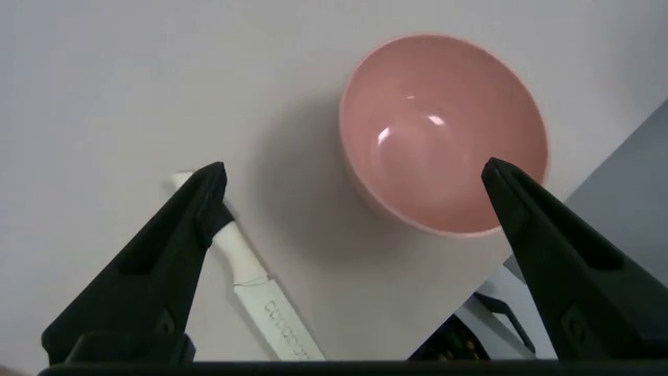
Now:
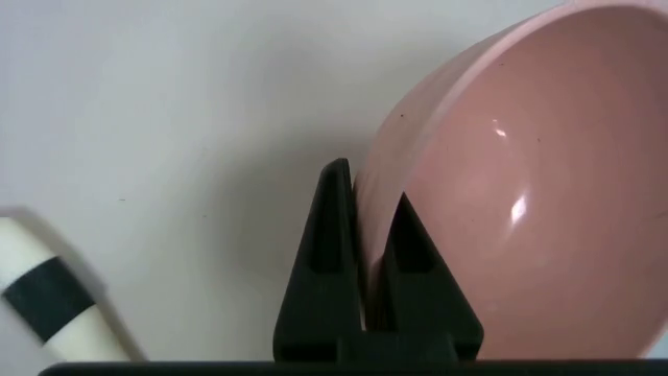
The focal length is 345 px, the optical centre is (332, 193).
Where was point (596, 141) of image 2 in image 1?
[540, 114]
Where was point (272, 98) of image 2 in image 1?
[335, 109]
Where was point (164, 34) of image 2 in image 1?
[269, 75]
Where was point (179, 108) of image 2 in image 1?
[279, 116]
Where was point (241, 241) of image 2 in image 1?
[319, 196]
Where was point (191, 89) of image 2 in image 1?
[286, 105]
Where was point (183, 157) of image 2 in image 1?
[282, 145]
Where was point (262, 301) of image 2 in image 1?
[333, 233]
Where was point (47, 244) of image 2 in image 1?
hidden
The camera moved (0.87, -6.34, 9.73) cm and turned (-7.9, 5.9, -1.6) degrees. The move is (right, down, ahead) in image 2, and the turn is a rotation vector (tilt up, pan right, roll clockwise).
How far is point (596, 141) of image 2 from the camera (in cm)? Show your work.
Same point in image 1: (540, 114)
Lens distortion: small
Corrected for the turn = (540, 114) rotated by (7.9, -5.9, 1.6) degrees = (504, 73)
Shift in x = 504 − 596 = -92 px
Pixels from centre = 504 − 332 = 172 px
Depth = (focal length × move right − pixels from centre × move ahead) ÷ shift = (345 × 0.87 − 172 × 9.73) ÷ (-92) = (300.15 − 1673.56) ÷ (-92) = -1373.41 ÷ (-92) = 14.9 cm
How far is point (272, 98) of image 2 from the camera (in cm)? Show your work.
Same point in image 1: (335, 109)
Lens distortion: small
Corrected for the turn = (335, 109) rotated by (7.9, -5.9, 1.6) degrees = (302, 56)
Shift in y = 56 − 98 = -42 px
Pixels from centre = 56 − 193 = -137 px
Depth = (focal length × move down − pixels from centre × move ahead) ÷ shift = (345 × (-6.34) − (-137) × 9.73) ÷ (-42) = (-2187.3 − (-1333.01)) ÷ (-42) = -854.29 ÷ (-42) = 20.3 cm
